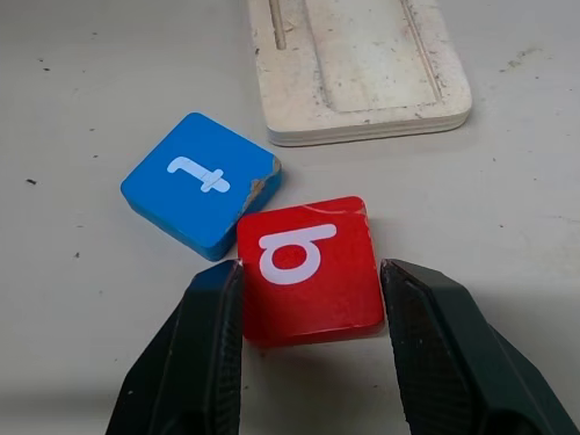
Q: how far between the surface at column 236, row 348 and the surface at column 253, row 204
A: 0.042 metres
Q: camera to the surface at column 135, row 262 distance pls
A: 0.110 metres
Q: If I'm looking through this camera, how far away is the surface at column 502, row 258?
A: 0.110 metres
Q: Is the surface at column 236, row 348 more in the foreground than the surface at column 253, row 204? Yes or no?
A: Yes
